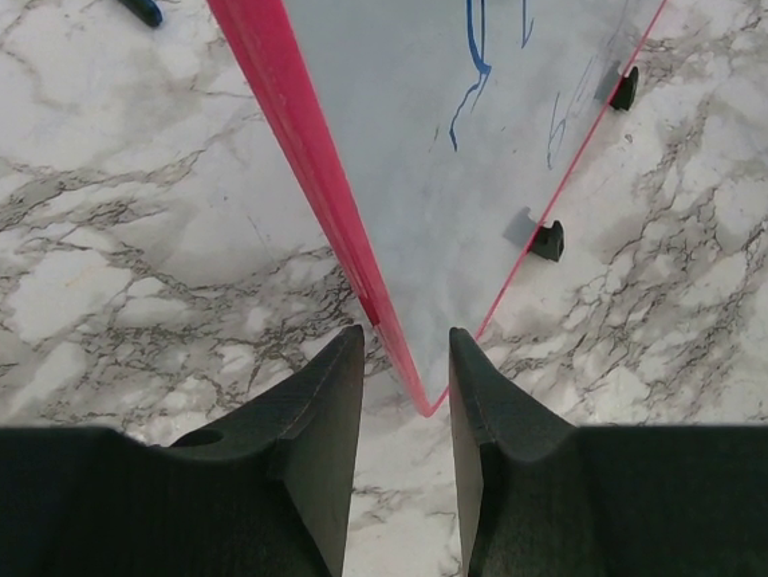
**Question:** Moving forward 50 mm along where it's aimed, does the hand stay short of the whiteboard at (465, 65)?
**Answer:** No.

